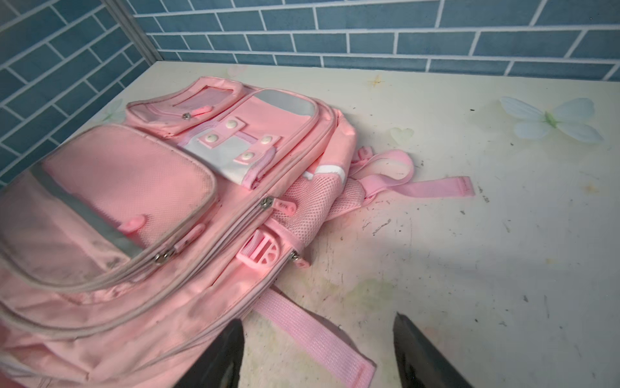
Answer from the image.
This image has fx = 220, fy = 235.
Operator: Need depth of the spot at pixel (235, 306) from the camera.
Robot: 18.9 cm.
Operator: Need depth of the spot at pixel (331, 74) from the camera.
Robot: 44.2 cm.
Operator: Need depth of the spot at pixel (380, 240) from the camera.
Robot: 25.3 cm.
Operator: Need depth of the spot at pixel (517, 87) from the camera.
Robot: 33.3 cm.
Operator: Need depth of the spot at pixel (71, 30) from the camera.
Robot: 52.9 cm.
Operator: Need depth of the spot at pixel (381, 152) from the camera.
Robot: 31.5 cm.
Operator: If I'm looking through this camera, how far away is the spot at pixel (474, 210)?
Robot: 25.1 cm.
